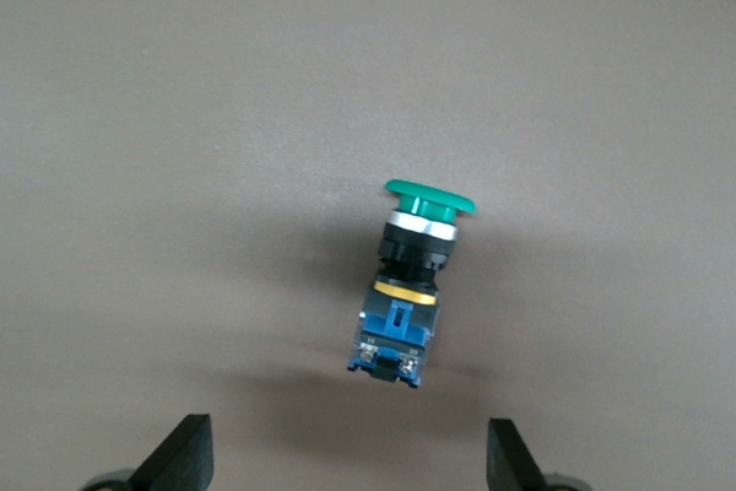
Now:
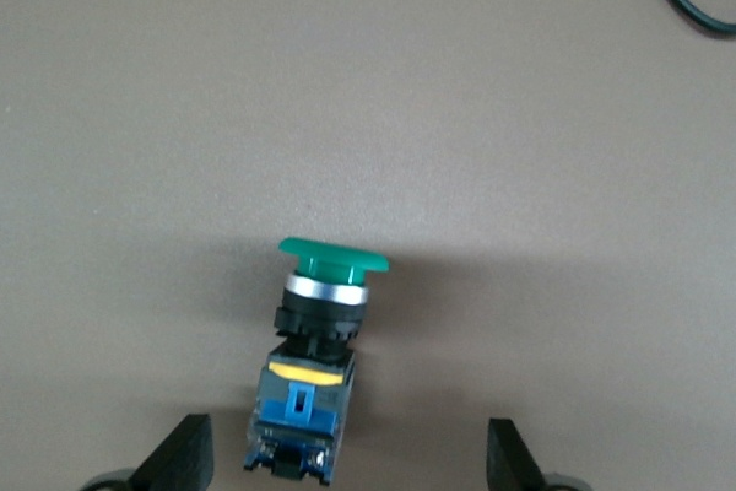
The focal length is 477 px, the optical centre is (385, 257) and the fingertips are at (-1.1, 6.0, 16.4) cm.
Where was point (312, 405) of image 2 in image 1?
[408, 321]
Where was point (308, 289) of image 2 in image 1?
[410, 223]
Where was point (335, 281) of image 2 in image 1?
[433, 218]
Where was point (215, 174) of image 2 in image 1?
[322, 121]
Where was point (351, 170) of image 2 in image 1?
[443, 125]
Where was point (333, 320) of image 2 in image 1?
[430, 252]
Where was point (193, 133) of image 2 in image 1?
[305, 82]
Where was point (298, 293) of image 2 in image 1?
[401, 227]
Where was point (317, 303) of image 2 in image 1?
[417, 236]
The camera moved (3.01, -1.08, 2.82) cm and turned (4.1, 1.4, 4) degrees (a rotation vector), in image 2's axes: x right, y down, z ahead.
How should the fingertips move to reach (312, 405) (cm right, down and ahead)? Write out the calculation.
Match in image 1: (408, 321)
Lens distortion: small
Corrected for the turn = (408, 321) rotated by (-4.1, -1.4, -4) degrees = (402, 355)
Shift in x = 402 - 312 = 90 px
Pixels from centre = 402 - 385 = 17 px
Depth = (focal length * move right - pixels from centre * move ahead) / shift = (477 * 3.01 - 17 * 2.82) / 90 = (1435.77 - 47.94) / 90 = 1387.83 / 90 = 15.4 cm
Right of the camera = (x - centre x) * depth / focal length = (312 - 385) * 15.4 / 477 = -2.4 cm
Down from the camera = (y - centre y) * depth / focal length = (405 - 257) * 15.4 / 477 = 4.8 cm
Offset = (right, down, depth) - fingertips = (-2.4, 4.8, 15.4) - (-1.1, 6.0, 16.4) = (-1.3, -1.2, -1.0) cm
Is that point where the fingertips would close? maybe
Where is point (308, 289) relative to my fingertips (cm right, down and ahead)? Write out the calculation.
Match in image 1: (410, 223)
Lens distortion: small
Corrected for the turn = (410, 223) rotated by (-4.1, -1.4, -4) degrees = (397, 256)
Shift in x = 397 - 308 = 89 px
Pixels from centre = 397 - 385 = 12 px
Depth = (focal length * move right - pixels from centre * move ahead) / shift = (477 * 3.01 - 12 * 2.82) / 89 = (1435.77 - 33.84) / 89 = 1401.93 / 89 = 15.8 cm
Right of the camera = (x - centre x) * depth / focal length = (308 - 385) * 15.8 / 477 = -2.6 cm
Down from the camera = (y - centre y) * depth / focal length = (289 - 257) * 15.8 / 477 = 1.1 cm
Offset = (right, down, depth) - fingertips = (-2.6, 1.1, 15.8) - (-1.1, 6.0, 16.4) = (-1.5, -4.9, -0.6) cm
Is that point where the fingertips would close? no
